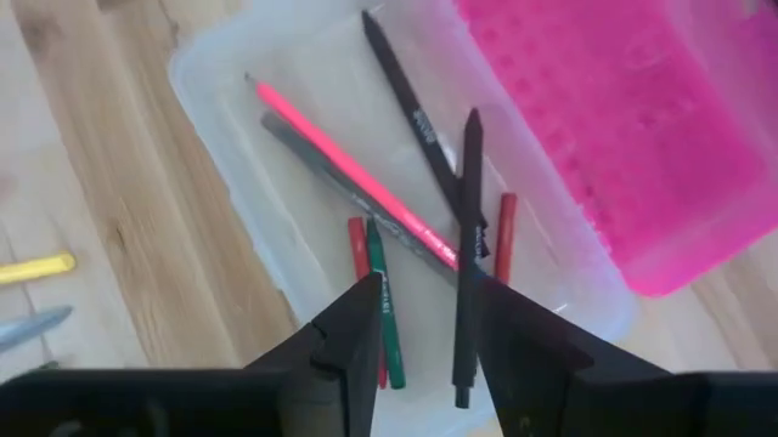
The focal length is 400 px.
what sideways move puts the gripper in line with the pink lid at (x=596, y=121)? Report lengths in inches. -> It comes to 4.1 inches to the right.
Aligning with the pink pen at (x=354, y=171). Lateral correction? Vertical correction? Report lengths in inches. -> 1.1 inches to the left and 0.3 inches up to line up with the pink pen at (x=354, y=171).
lateral delta fingertips to the dark pen at (x=468, y=256)
Report lengths in inches. -> From here, 1.1 inches to the right.
If the end effector travels 5 inches straight along where it's pointed, does it stop short of the dark pen at (x=468, y=256)? (yes/no) -> No
up or down in the cam view to aim at the pink lid at (x=596, y=121) -> The answer is up.
